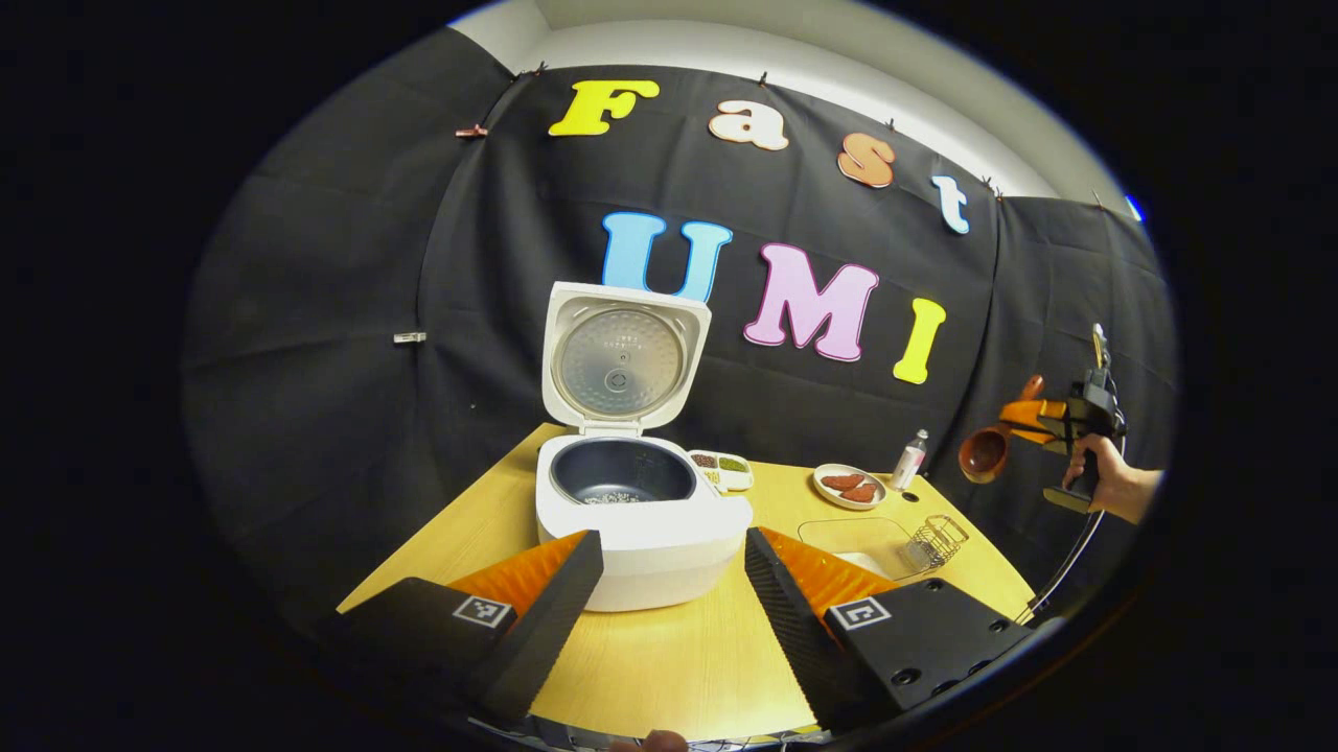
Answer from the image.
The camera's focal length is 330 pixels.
Operator: Do you know how wide the lid @ column 624, row 335 is, in inches? Tell me briefly.
Robot: The lid @ column 624, row 335 is roughly 9.0 inches across.
Operator: Pick the farther one: the lid @ column 624, row 335 or the dark inner pot. Use a full sentence.
Robot: Between the lid @ column 624, row 335 and the dark inner pot, the object deeper in the scene is the dark inner pot.
